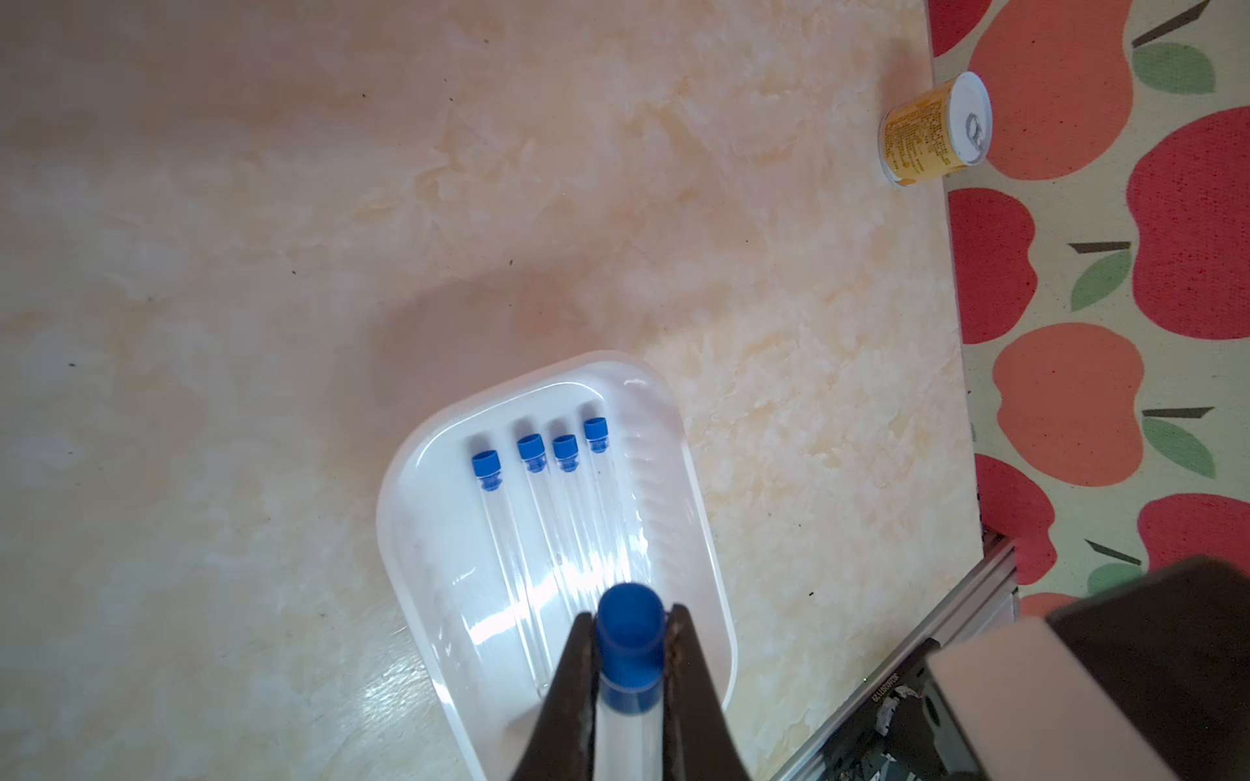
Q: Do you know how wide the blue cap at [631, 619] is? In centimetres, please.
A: 1.2 cm
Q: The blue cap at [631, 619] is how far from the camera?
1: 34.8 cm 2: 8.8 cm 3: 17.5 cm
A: 2
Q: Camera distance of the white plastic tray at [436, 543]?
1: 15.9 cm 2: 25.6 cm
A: 2
